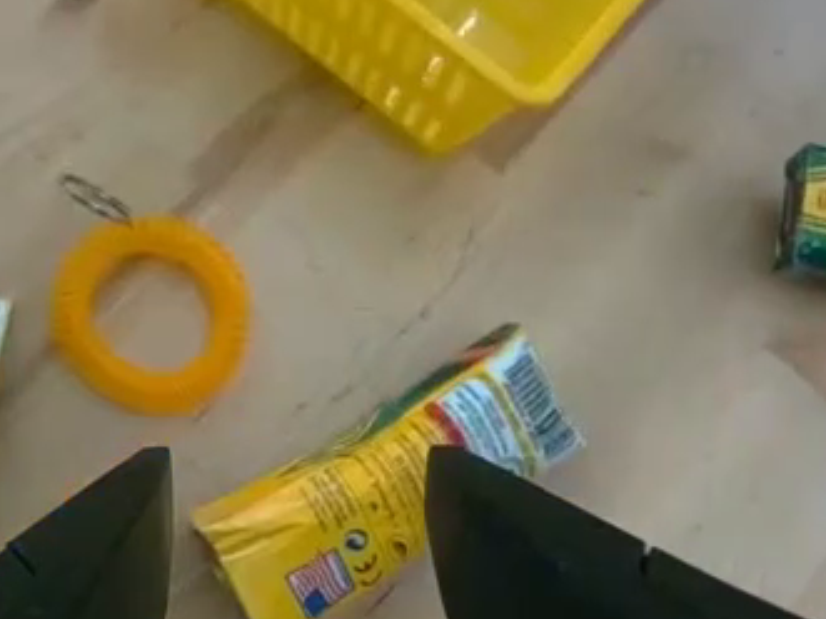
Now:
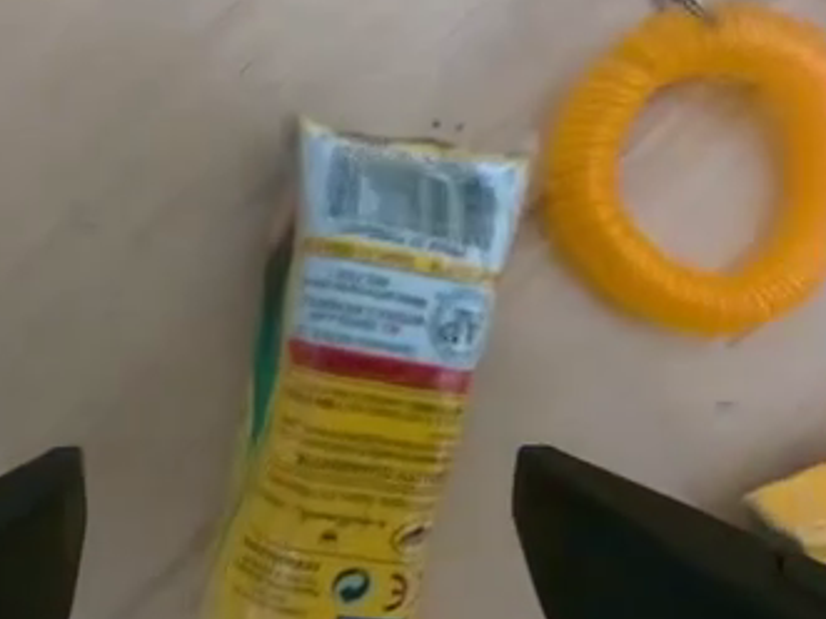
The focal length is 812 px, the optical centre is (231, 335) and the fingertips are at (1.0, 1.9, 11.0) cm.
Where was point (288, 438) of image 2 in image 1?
out of view
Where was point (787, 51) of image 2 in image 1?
[192, 241]
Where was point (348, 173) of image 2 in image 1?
out of view
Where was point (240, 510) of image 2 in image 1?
out of view
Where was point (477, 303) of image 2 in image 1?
out of view
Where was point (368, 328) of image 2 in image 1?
out of view
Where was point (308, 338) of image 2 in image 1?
out of view
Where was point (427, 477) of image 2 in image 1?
out of view
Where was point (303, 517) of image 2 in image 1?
out of view
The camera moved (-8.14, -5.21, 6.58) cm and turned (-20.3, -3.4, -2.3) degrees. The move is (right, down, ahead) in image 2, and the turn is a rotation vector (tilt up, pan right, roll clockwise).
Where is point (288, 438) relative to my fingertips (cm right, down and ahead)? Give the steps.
Match in image 1: out of view, so can't triangulate
Estimated depth ≈ 11.4 cm
Right of the camera = (x - centre x) * depth / focal length = (288 - 231) * 11.4 / 812 = 0.8 cm
Down from the camera = (y - centre y) * depth / focal length = (438 - 335) * 11.4 / 812 = 1.4 cm
Offset = (right, down, depth) - fingertips = (0.8, 1.4, 11.4) - (1.0, 1.9, 11.0) = (-0.2, -0.5, 0.4) cm
If I closed now, would that point be between the fingertips? maybe
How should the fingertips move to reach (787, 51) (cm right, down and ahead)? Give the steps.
Match in image 1: (192, 241)
Lens distortion: small
Without the rotation = (192, 241) rotated by (20.3, 3.4, 2.3) degrees = (250, -77)
Parallax in x = 250 - 787 = -537 px
Pixels from centre = 250 - 231 = 19 px
Depth = (focal length * move right - pixels from centre * move ahead) / parallax = (812 * (-8.14) - 19 * 6.58) / (-537) = (-6609.68 - 125.02) / (-537) = -6734.7 / (-537) = 12.5 cm
Right of the camera ≈ 8.7 cm
Down from the camera ≈ -4.5 cm
Offset = (right, down, depth) - fingertips = (8.7, -4.5, 12.5) - (1.0, 1.9, 11.0) = (7.7, -6.4, 1.5) cm
If I closed now, would that point be between the fingertips? no
